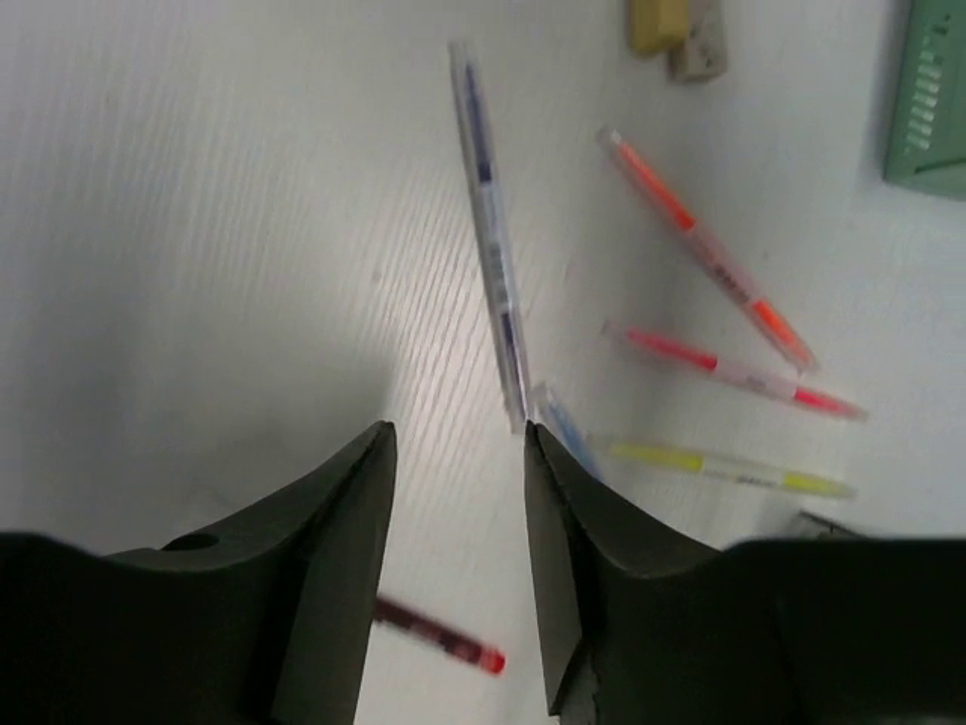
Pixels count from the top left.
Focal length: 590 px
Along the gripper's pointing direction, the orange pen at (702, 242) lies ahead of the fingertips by 125mm.
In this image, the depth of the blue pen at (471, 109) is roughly 225mm.
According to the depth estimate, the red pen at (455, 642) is 245mm from the camera.
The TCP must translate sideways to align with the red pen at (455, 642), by 5mm left.
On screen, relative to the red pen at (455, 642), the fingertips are higher.
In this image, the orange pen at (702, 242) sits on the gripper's right.
